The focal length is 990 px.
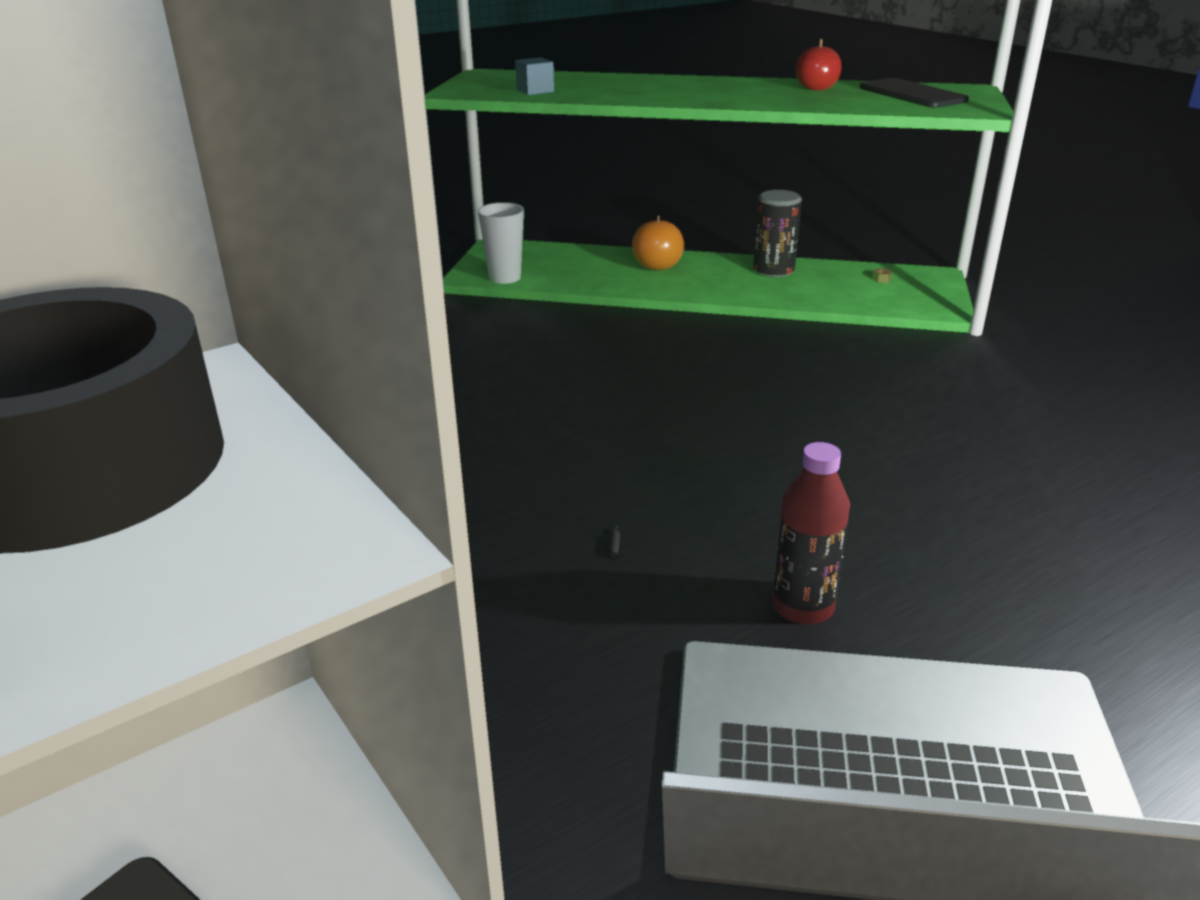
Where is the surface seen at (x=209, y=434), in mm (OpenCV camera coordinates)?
(-137, -5, 347)

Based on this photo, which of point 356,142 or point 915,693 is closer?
point 356,142

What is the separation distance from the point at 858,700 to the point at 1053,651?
0.647ft

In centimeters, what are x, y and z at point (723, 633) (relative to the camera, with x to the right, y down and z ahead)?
(11.0, 16.3, 88.1)

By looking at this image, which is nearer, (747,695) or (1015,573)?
(747,695)

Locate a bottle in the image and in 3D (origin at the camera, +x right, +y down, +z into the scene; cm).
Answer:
(811,538), at (18.0, 7.5, 84.1)

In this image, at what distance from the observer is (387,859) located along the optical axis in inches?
17.68

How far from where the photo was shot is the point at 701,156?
2205 millimetres

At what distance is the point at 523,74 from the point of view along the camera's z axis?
1.408 meters

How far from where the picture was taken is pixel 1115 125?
94.48 inches

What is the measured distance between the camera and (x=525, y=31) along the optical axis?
368.0 cm

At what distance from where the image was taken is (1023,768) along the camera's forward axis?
2.411 feet

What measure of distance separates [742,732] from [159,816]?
0.438 m

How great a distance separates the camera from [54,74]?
35.7 cm

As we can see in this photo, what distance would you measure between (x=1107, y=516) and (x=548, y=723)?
63.1cm

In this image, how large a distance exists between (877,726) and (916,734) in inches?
1.15

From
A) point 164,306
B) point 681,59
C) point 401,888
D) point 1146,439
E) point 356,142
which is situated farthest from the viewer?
point 681,59

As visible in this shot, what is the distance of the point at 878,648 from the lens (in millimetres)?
862
